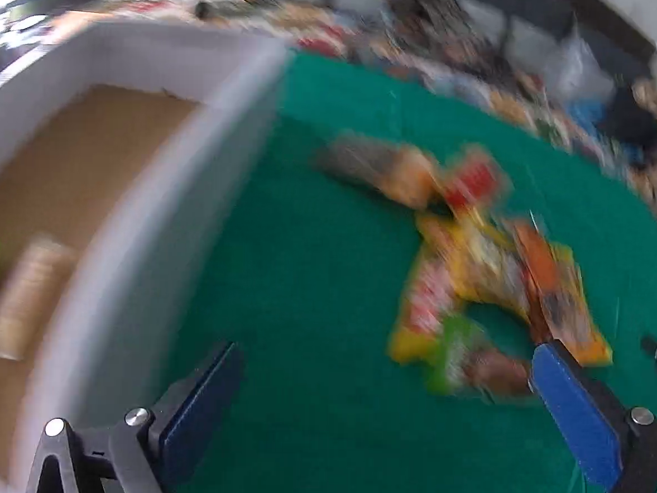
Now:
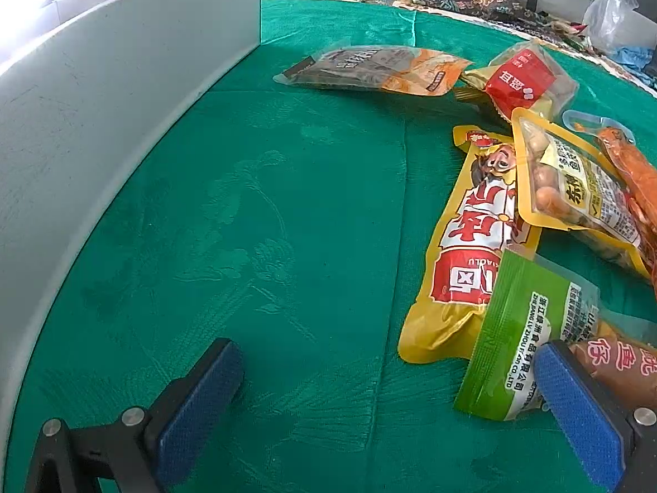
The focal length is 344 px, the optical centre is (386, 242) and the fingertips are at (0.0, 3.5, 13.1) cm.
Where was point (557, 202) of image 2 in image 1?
[477, 283]
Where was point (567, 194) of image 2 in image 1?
[485, 279]
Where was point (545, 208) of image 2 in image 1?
[470, 288]
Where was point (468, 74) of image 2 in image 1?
[433, 177]
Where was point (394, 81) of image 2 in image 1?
[383, 181]
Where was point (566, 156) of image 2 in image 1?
[488, 251]
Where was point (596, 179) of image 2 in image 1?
[505, 267]
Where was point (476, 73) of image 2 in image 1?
[438, 177]
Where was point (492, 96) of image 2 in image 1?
[446, 197]
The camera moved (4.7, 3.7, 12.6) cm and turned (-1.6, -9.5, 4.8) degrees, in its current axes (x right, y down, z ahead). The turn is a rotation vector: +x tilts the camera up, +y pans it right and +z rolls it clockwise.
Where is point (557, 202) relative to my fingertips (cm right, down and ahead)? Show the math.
Match in image 1: (477, 283)
Lens distortion: too large to triangulate
Depth ≈ 14.3 cm
Right of the camera ≈ 7.9 cm
Down from the camera ≈ -1.9 cm
Offset = (right, down, depth) - fingertips = (7.9, -1.9, 14.3) - (0.0, 3.5, 13.1) = (7.9, -5.4, 1.2) cm
Would closing now pinch that exact spot? no
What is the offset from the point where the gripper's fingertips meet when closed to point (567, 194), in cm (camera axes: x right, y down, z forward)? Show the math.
Match in image 1: (485, 279)
Lens distortion: too large to triangulate
Depth ≈ 14.6 cm
Right of the camera ≈ 8.6 cm
Down from the camera ≈ -2.3 cm
Offset = (right, down, depth) - fingertips = (8.6, -2.3, 14.6) - (0.0, 3.5, 13.1) = (8.6, -5.8, 1.5) cm
Would closing now pinch that exact spot? no
